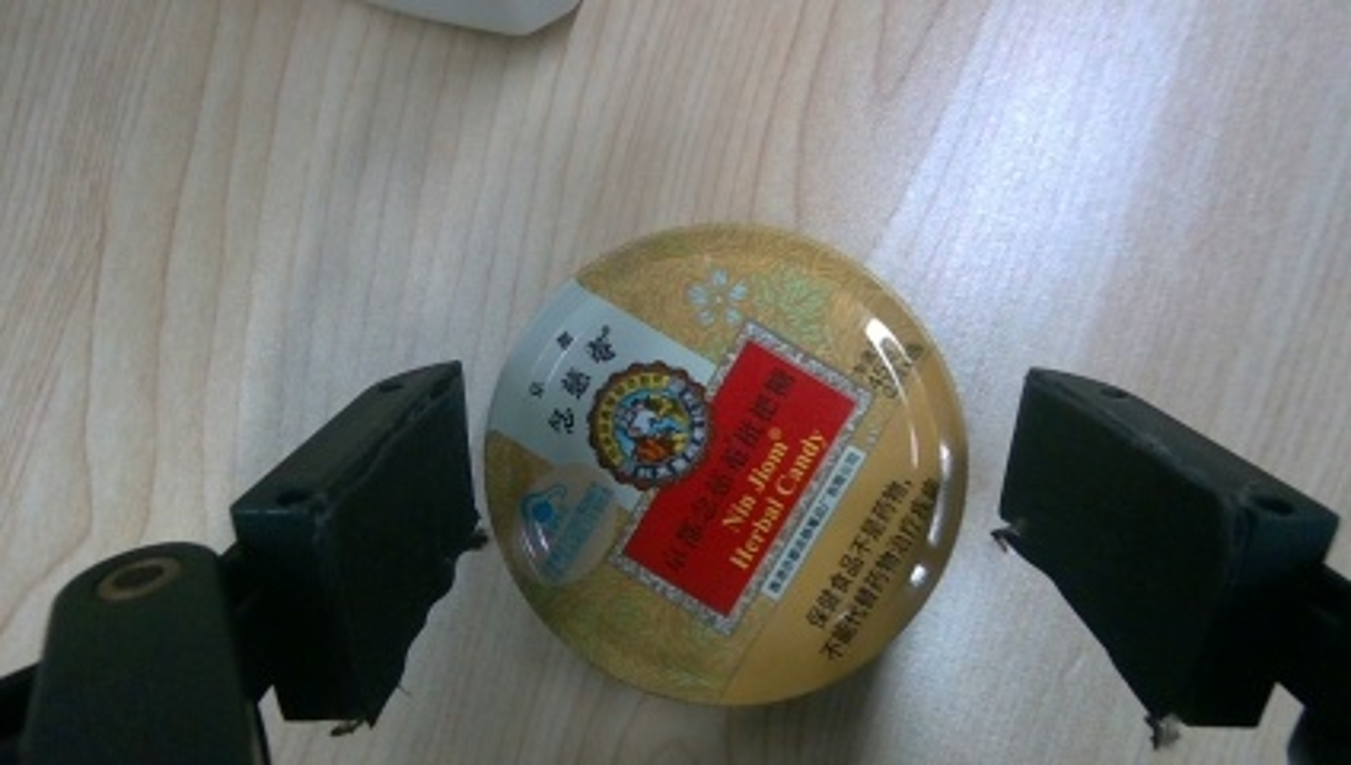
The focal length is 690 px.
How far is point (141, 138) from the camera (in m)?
0.130
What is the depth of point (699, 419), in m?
0.084
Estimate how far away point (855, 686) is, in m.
0.123
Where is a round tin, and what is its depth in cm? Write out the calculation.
Position in the image: (724, 447)
Edges: (489, 465), (963, 465)
Size in the image = 963 - 489 = 474 px
Real size ≈ 5.9 cm
Depth = focal length * real size / size in the image = 690 * 5.9 / 474 = 8.6 cm
